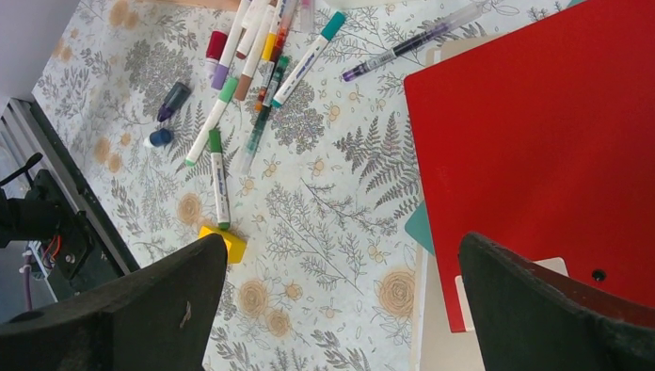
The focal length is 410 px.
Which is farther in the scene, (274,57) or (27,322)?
(274,57)

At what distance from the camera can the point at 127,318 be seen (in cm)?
8.4

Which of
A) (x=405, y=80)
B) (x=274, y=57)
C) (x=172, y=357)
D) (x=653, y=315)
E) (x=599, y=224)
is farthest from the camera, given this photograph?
(x=274, y=57)

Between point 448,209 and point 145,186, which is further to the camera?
point 145,186

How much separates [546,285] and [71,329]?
94 mm

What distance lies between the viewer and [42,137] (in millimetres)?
723

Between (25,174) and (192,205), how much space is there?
417 mm

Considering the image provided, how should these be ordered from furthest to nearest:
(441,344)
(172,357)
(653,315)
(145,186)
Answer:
(145,186) > (441,344) > (172,357) > (653,315)

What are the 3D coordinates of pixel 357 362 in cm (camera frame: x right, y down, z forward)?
(2.8, 16.8, 38.0)

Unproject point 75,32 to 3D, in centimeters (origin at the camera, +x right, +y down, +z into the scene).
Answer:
(-42.9, -26.1, 71.1)

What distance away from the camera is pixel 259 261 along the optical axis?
0.452 meters

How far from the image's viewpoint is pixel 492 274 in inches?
4.46

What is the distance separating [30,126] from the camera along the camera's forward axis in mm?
740

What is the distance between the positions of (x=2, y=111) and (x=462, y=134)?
87.2 cm

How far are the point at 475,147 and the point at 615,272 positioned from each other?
5.29 inches

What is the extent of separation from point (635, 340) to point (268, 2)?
505 millimetres

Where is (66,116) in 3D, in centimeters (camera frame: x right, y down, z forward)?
(-43.3, -11.5, 69.0)

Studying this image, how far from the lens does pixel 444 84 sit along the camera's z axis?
1.193 feet

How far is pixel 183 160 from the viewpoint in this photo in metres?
0.523

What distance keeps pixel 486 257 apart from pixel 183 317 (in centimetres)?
8.8

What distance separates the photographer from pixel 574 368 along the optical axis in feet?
0.238

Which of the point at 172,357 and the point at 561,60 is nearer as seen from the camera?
the point at 172,357

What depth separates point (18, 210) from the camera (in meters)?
0.592
